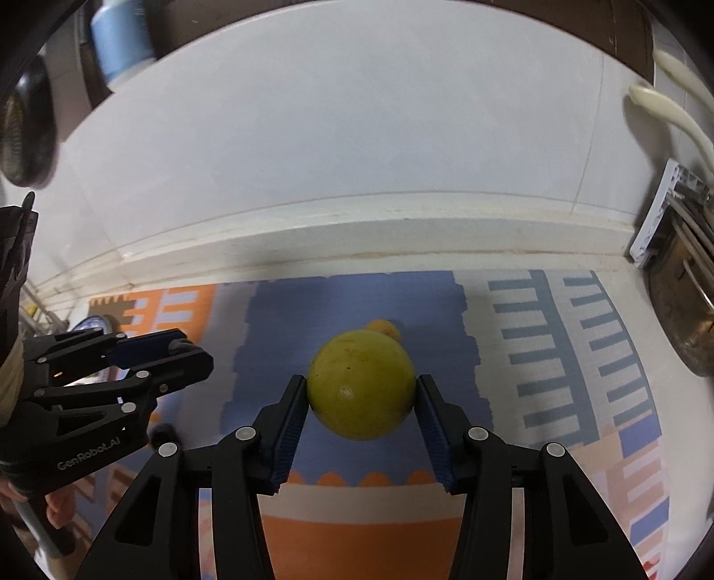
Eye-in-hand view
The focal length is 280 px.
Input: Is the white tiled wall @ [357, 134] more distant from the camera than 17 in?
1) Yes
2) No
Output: 2
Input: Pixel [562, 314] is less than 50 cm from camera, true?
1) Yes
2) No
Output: 1
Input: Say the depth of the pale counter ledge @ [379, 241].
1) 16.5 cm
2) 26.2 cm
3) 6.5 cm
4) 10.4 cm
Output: 2
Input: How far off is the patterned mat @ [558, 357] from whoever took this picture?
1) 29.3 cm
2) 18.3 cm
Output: 2
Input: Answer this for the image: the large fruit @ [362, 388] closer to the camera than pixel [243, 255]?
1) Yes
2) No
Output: 1
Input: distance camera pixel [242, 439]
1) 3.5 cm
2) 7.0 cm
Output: 2
